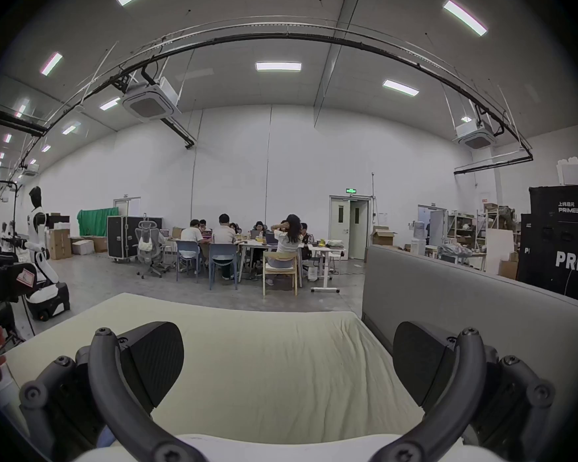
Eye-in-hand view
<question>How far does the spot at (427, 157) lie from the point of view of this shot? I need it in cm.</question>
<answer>Its depth is about 608.7 cm.</answer>
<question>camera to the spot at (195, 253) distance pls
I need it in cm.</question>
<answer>About 321.9 cm.</answer>
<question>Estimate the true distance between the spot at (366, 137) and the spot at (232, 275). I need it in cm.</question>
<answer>The distance is about 627.6 cm.</answer>
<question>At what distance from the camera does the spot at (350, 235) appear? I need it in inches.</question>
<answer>The spot at (350, 235) sits about 259.0 in away.</answer>
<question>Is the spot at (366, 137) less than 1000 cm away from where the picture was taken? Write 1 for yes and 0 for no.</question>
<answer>1</answer>
